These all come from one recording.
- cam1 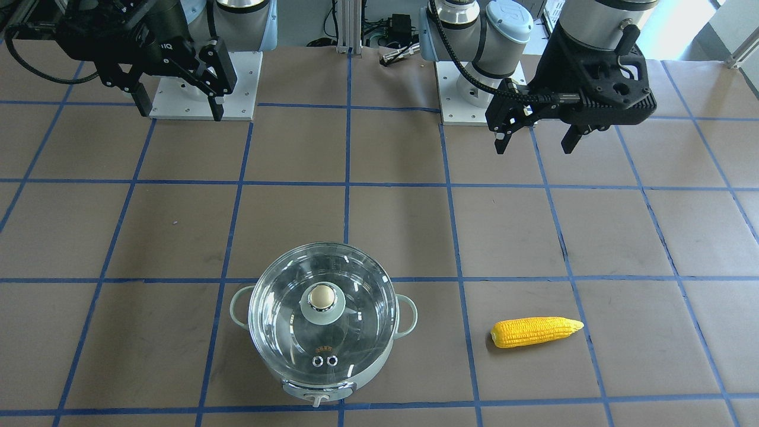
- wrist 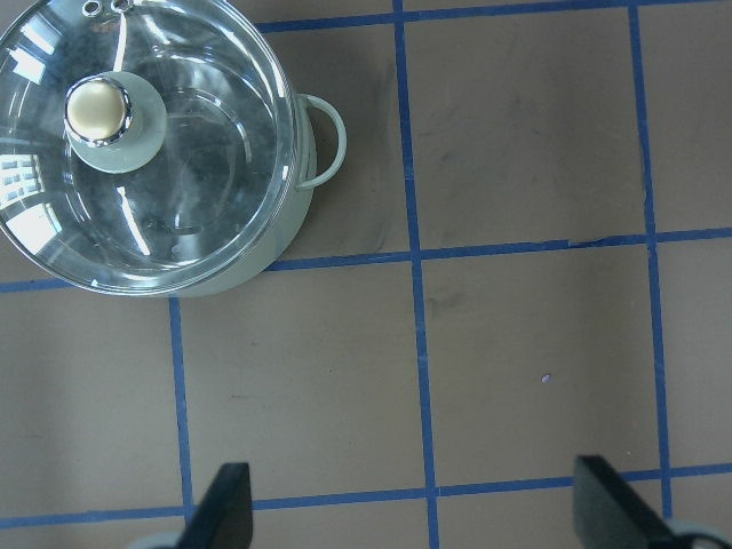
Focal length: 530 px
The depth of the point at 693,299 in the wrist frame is 0.53 meters.
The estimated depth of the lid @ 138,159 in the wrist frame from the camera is 0.35 meters.
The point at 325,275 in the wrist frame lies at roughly 0.52 meters from the camera.
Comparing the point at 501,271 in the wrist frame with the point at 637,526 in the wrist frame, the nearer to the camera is the point at 637,526 in the wrist frame.
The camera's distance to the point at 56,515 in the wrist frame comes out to 0.53 meters.
